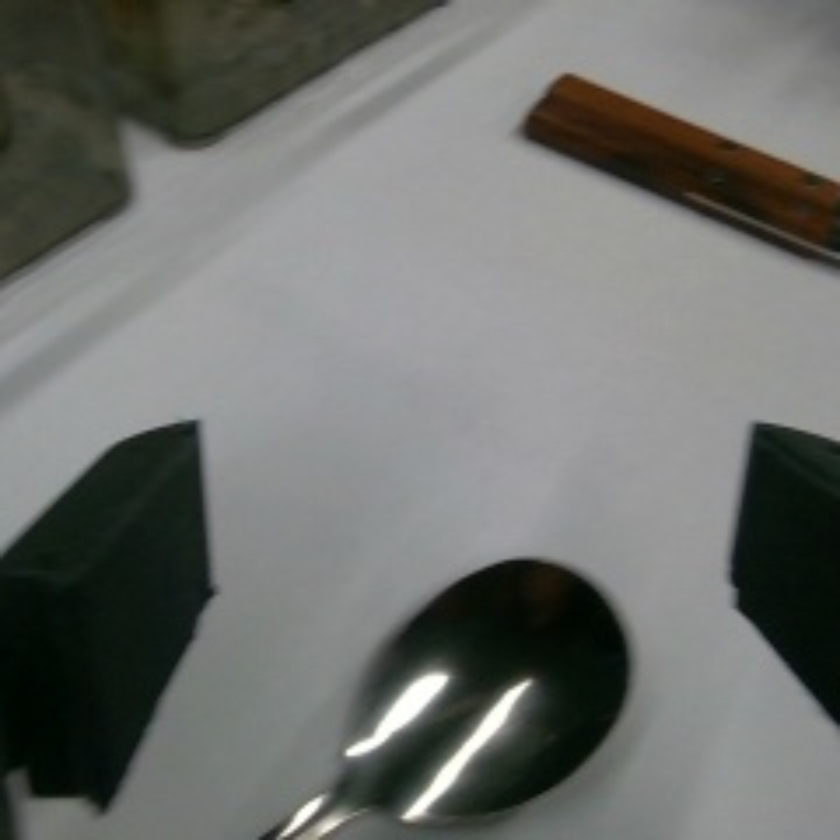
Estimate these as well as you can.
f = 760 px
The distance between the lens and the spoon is 128 millimetres.
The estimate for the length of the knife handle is 95 millimetres.
